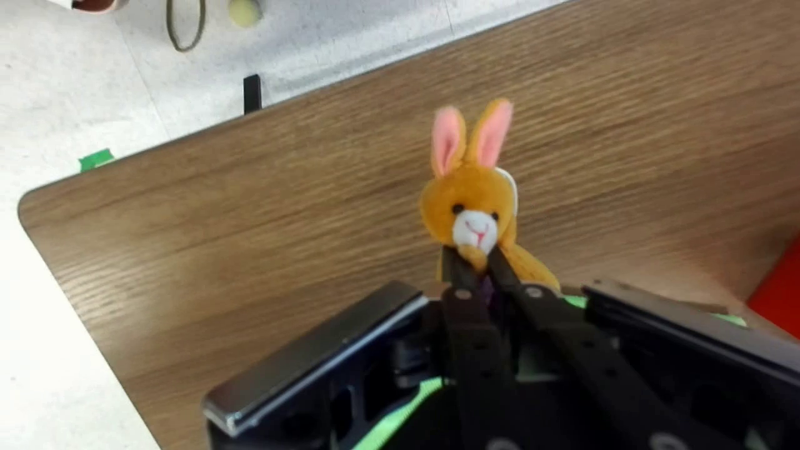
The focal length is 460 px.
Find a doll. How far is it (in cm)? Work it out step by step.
Pixel: (467, 200)
Edges: (423, 219), (516, 195)
Size in pixels = sqrt((516 - 423)^2 + (219 - 195)^2) = 96 px
Physical size ≈ 3.6 cm
Distance = focal length * physical size / size in pixels = 460 * 3.6 / 96 = 17.2 cm
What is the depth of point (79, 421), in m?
1.209
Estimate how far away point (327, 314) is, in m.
0.303
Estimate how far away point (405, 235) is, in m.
0.289
